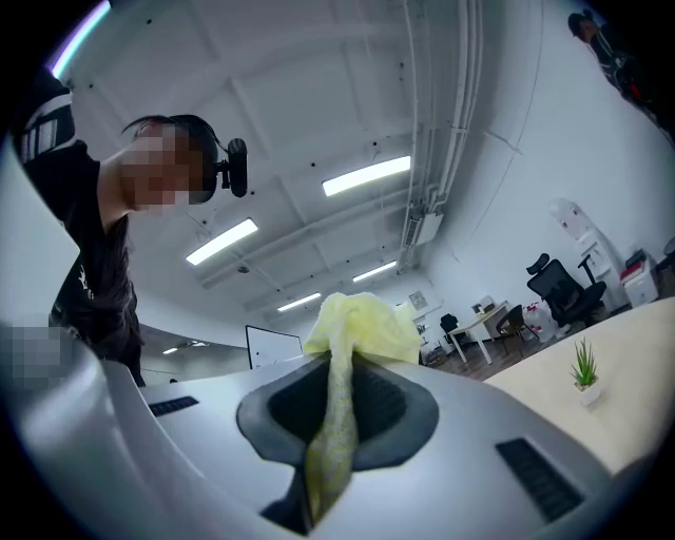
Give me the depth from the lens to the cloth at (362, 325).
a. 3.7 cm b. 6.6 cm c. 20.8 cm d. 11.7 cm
d.
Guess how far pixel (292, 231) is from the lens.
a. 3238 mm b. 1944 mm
a.
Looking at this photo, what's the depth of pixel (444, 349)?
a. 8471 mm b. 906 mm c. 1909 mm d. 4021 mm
d.
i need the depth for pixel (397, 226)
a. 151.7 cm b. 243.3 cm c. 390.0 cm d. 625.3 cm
c.
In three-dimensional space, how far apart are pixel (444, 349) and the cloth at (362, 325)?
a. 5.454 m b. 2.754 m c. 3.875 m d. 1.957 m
a.
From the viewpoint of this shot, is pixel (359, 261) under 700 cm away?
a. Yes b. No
a.
